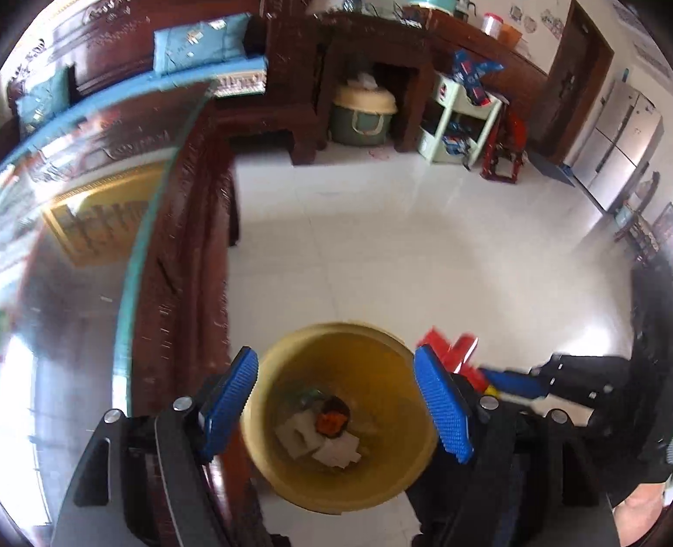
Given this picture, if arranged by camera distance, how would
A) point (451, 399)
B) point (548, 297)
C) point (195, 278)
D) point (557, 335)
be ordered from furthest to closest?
point (548, 297) → point (557, 335) → point (195, 278) → point (451, 399)

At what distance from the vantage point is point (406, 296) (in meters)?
0.806

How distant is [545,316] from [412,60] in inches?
50.49

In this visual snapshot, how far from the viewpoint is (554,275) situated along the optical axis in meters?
1.017

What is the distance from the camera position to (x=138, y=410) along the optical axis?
0.105 m

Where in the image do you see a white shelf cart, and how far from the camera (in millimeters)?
[460, 118], 1319 millimeters

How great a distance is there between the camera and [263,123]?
894 mm

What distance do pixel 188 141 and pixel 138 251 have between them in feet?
0.611

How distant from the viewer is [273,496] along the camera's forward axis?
1.412 feet

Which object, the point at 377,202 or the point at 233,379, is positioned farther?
the point at 377,202

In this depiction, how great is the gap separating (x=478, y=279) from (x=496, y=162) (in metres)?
1.078

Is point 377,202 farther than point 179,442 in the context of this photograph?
Yes

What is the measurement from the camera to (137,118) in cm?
28.3

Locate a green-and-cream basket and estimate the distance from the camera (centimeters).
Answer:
(363, 110), 110.8 centimeters

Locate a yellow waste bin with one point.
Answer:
(396, 482)

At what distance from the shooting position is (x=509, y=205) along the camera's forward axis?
129.9 centimetres

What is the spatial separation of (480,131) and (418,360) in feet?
5.800

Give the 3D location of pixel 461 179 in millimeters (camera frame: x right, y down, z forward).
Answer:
(707, -539, 1337)

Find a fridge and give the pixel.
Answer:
(621, 135)

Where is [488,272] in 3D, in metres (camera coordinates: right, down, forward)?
(0.601, -0.008, 0.936)

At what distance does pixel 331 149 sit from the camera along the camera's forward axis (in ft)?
4.135
